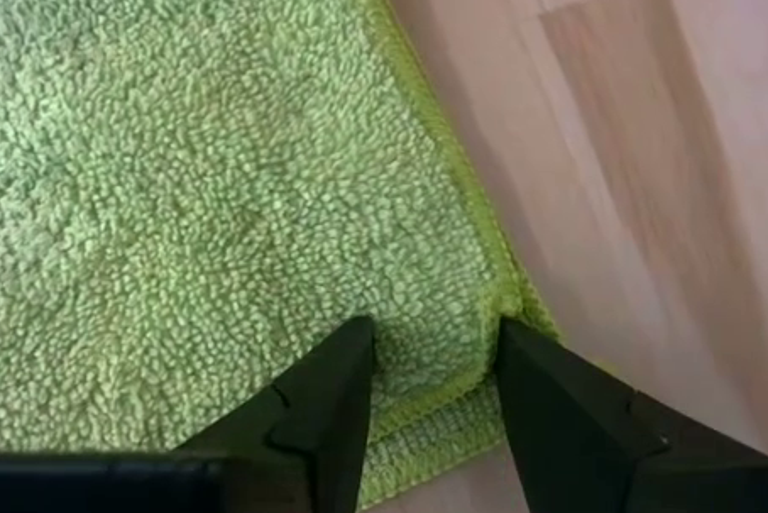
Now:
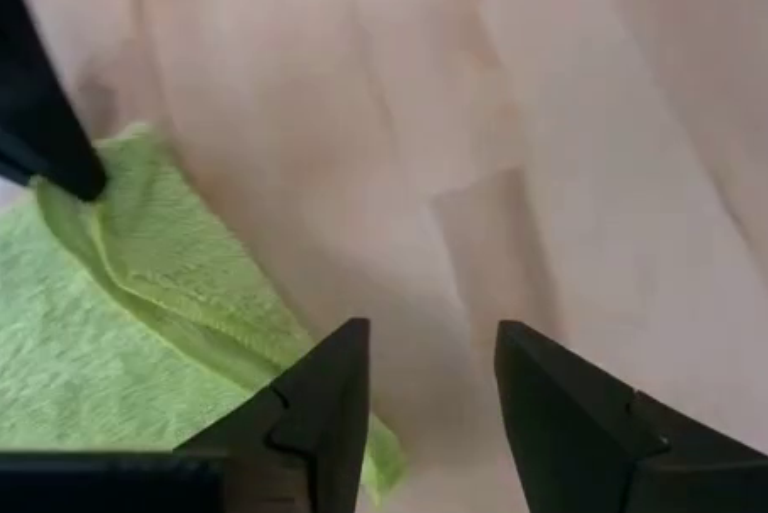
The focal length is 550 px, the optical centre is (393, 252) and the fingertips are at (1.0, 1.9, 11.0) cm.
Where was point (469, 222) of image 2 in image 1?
[601, 54]
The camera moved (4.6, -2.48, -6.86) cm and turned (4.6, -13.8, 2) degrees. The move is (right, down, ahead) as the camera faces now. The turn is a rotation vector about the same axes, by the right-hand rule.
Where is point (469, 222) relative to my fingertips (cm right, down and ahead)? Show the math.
Same point in image 1: (601, 54)
Lens distortion: small
Corrected for the turn = (601, 54) rotated by (-4.6, 13.8, -2) degrees = (755, 70)
Parallax in x = 755 - 469 = 286 px
Pixels from centre = 755 - 393 = 362 px
Depth = (focal length * move right - pixels from centre * move ahead) / parallax = (550 * 4.6 - 362 * (-6.86)) / 286 = (2530 - (-2483.32)) / 286 = 5013.32 / 286 = 17.5 cm
Right of the camera = (x - centre x) * depth / focal length = (469 - 393) * 17.5 / 550 = 2.4 cm
Down from the camera = (y - centre y) * depth / focal length = (222 - 252) * 17.5 / 550 = -1.0 cm
Offset = (right, down, depth) - fingertips = (2.4, -1.0, 17.5) - (1.0, 1.9, 11.0) = (1.4, -2.9, 6.5) cm
Between the fingers? no
